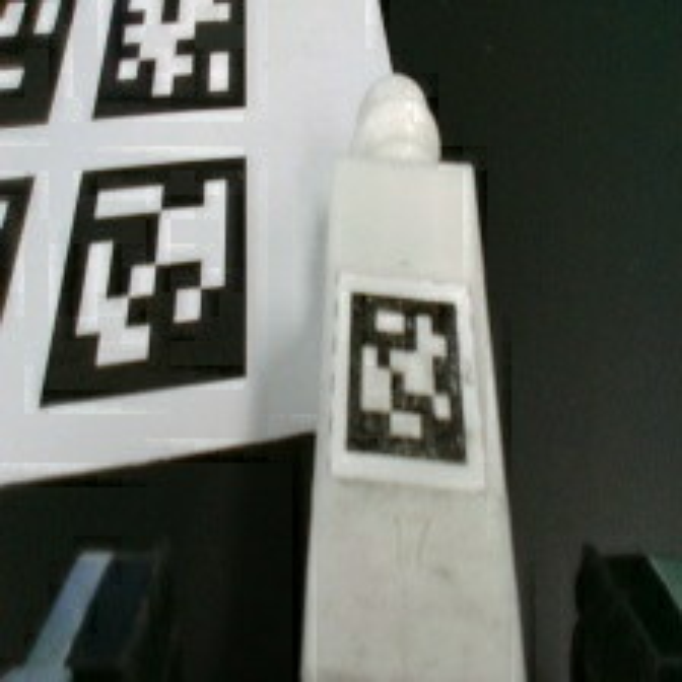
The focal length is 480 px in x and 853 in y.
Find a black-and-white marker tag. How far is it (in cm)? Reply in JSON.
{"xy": [153, 281], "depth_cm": 12.9}
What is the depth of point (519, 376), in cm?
12.2
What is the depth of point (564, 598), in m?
0.10
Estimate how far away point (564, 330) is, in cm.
12.9
